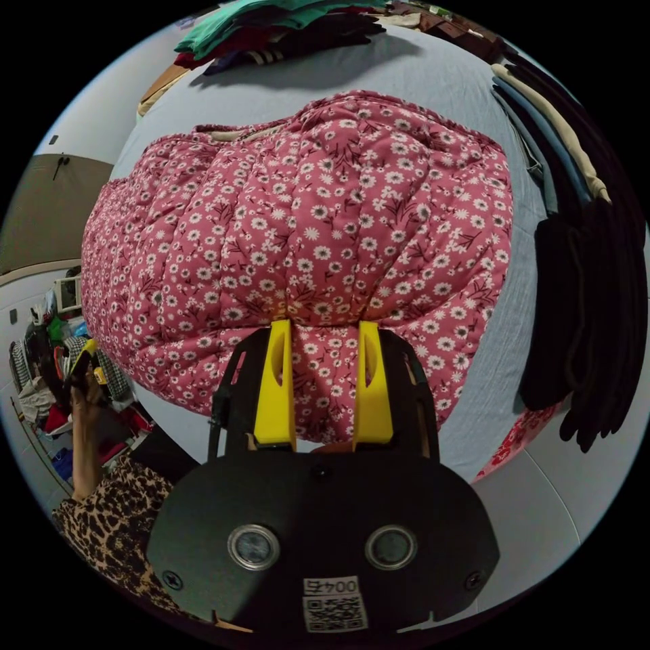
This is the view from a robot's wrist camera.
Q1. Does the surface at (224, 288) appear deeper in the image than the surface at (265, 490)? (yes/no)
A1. yes

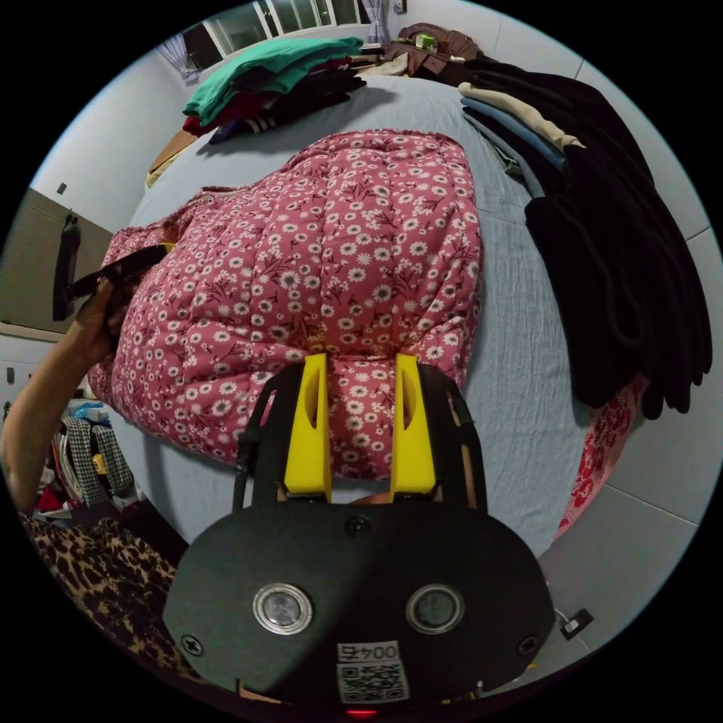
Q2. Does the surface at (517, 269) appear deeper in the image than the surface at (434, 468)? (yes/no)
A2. yes

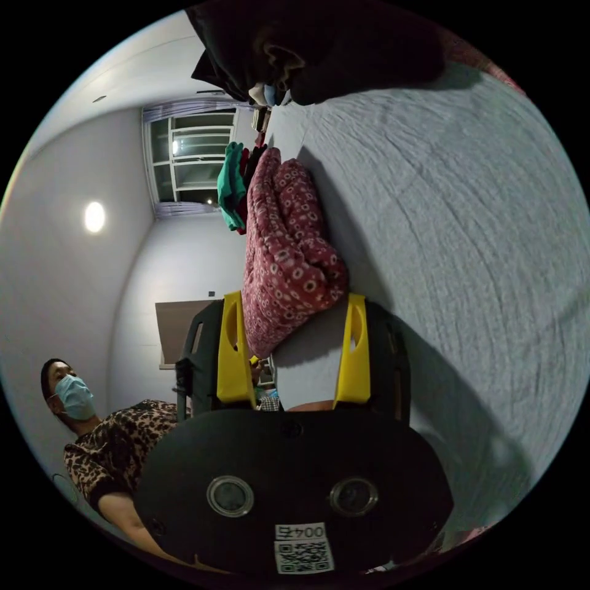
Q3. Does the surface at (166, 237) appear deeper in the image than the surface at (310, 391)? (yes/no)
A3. yes

